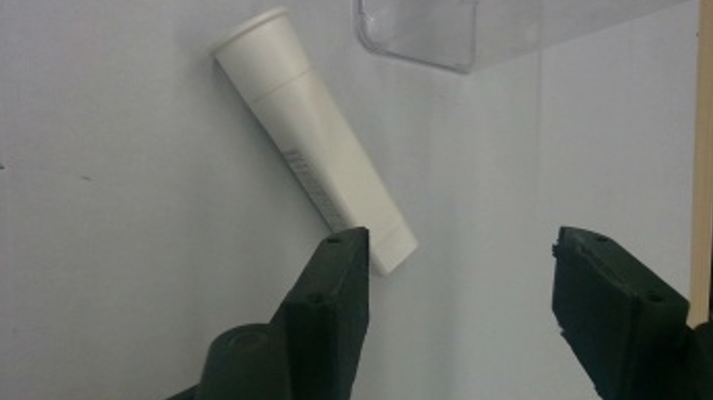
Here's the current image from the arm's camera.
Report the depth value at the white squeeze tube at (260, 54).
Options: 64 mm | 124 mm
124 mm

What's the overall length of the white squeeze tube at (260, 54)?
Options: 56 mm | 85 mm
85 mm

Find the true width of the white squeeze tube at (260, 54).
21 mm

